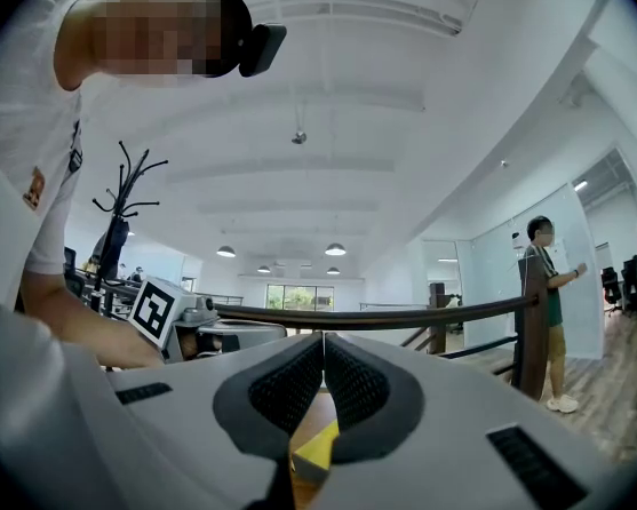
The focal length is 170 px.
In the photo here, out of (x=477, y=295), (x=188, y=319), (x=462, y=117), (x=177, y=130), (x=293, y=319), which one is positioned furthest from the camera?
(x=477, y=295)

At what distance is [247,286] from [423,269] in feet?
21.84

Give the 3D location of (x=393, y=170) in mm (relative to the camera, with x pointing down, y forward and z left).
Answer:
(-1861, 3396, -1679)

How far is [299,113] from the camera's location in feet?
7.64

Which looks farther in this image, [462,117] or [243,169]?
[243,169]

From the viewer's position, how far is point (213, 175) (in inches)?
144.85

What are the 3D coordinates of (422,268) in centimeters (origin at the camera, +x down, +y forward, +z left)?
(30.8, 344.4, -227.8)

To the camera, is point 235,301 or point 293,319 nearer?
point 293,319

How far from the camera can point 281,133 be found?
270.6cm

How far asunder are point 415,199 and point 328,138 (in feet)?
6.31

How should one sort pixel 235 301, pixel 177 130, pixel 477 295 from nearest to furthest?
pixel 177 130 → pixel 477 295 → pixel 235 301

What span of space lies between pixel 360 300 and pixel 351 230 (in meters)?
2.87

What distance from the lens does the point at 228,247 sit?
16.236ft

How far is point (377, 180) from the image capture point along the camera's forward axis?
3679 millimetres

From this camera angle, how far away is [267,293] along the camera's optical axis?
7129 mm

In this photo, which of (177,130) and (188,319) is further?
(177,130)

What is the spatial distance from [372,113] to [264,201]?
3487 mm

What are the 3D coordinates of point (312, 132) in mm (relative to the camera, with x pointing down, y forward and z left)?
(-2208, 2685, 113)

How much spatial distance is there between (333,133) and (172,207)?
18.005ft

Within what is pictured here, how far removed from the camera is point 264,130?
2.65 meters

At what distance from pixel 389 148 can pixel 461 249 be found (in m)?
3.00

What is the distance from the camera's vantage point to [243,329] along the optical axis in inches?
7.88

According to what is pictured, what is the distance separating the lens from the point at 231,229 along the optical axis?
5.96 meters
